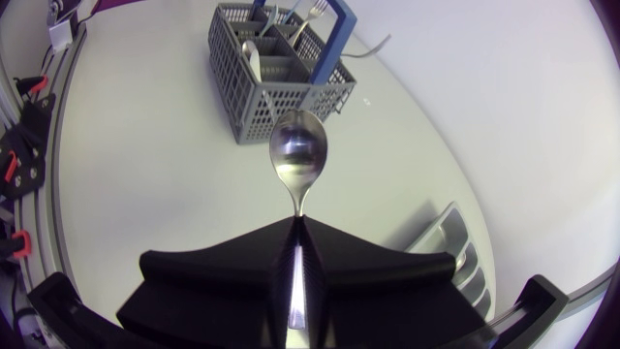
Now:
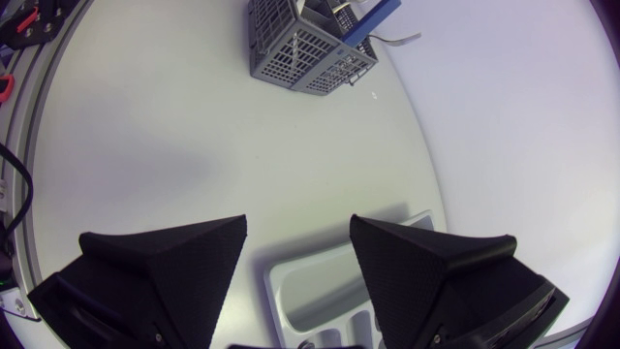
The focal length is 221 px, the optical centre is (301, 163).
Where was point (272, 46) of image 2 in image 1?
[244, 116]
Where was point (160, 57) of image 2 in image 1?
[146, 159]
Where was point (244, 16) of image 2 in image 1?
[211, 77]
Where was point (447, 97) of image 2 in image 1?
[439, 71]
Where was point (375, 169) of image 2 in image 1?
[389, 181]
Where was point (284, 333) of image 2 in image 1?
out of view
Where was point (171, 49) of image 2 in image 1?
[154, 147]
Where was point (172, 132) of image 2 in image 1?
[186, 231]
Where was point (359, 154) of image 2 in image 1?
[369, 174]
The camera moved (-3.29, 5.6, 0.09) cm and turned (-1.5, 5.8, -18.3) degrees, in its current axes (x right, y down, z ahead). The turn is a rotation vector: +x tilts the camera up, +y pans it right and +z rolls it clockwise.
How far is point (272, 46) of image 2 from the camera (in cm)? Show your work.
Match in image 1: (244, 116)
Lens distortion: too large to triangulate
Estimated depth ≈ 23.5 cm
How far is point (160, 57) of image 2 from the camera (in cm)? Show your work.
Match in image 1: (146, 159)
Lens distortion: too large to triangulate
Estimated depth ≈ 21.1 cm
